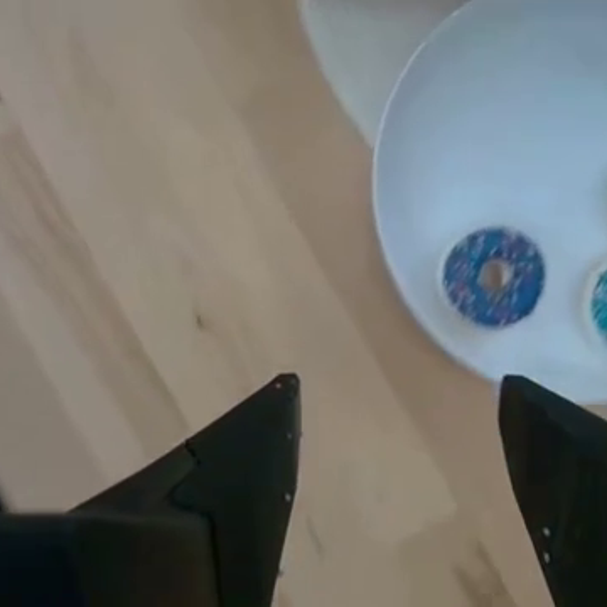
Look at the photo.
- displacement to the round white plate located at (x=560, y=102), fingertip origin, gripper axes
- Right: 88 millimetres / up: 54 millimetres / forward: 187 millimetres
